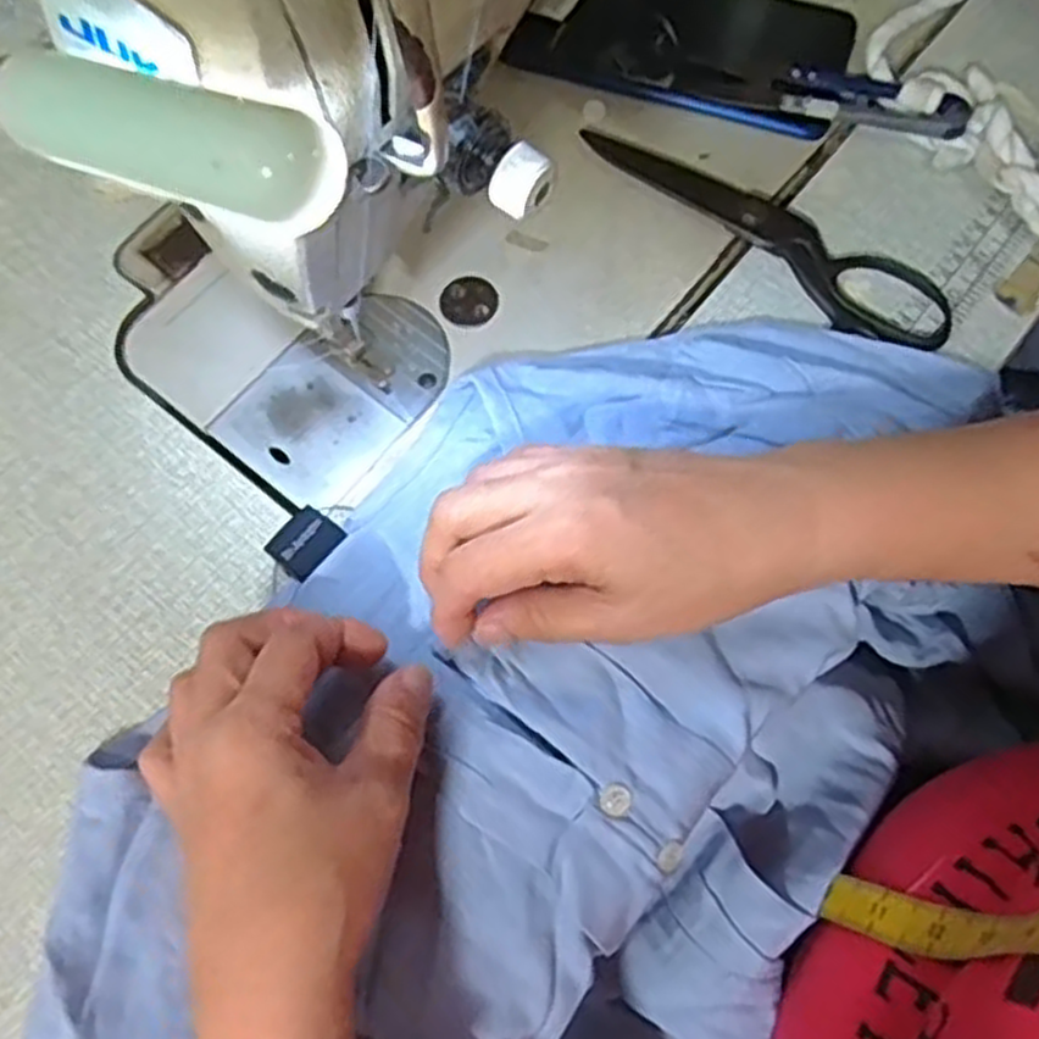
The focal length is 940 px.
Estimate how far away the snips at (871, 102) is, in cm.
41.5
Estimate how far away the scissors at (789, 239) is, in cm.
40.1
